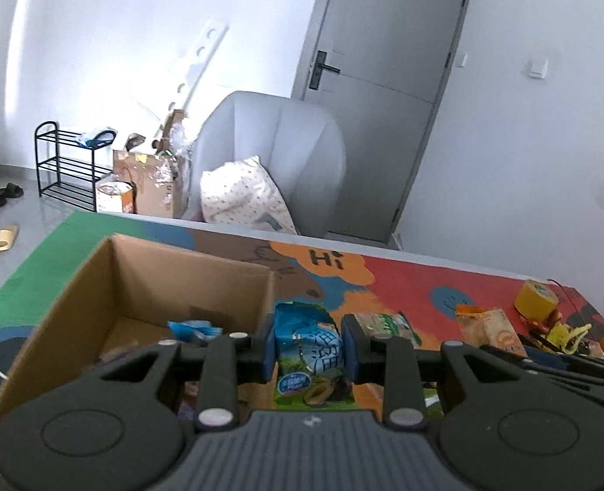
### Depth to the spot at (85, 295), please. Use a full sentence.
The distance between the lens and the spot at (85, 295) is 224 millimetres.

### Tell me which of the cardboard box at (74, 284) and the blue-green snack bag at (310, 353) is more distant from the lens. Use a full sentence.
Between the cardboard box at (74, 284) and the blue-green snack bag at (310, 353), the more distant from the lens is the cardboard box.

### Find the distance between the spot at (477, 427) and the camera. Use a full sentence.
From the lens, the spot at (477, 427) is about 51 millimetres away.

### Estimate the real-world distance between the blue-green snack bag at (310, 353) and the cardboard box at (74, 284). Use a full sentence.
The Euclidean distance from the blue-green snack bag at (310, 353) to the cardboard box at (74, 284) measures 198 millimetres.

